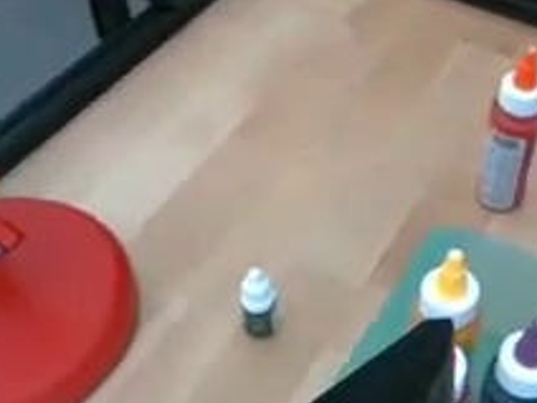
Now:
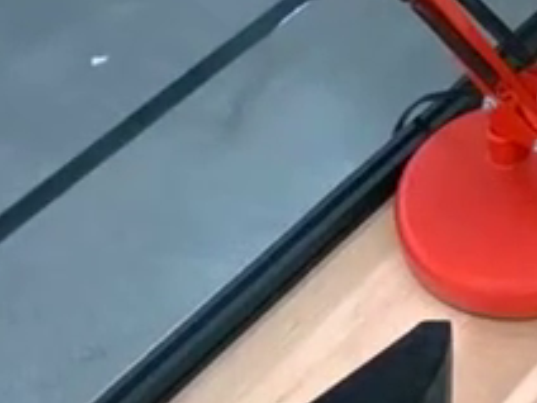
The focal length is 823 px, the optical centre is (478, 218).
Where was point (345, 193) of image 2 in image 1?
out of view
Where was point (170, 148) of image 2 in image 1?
out of view
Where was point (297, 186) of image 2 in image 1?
out of view
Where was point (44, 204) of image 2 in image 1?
out of view
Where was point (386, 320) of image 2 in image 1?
out of view
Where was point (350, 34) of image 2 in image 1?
out of view
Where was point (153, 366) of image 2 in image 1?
out of view
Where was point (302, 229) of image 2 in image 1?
out of view
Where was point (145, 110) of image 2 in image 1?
out of view
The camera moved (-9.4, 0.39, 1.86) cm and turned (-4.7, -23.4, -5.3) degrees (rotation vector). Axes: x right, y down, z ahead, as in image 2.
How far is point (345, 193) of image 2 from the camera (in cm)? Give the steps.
Same point in image 1: out of view, so can't triangulate
Estimated depth ≈ 50.7 cm
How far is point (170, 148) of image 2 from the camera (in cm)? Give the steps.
Same point in image 1: out of view, so can't triangulate
Estimated depth ≈ 183.5 cm
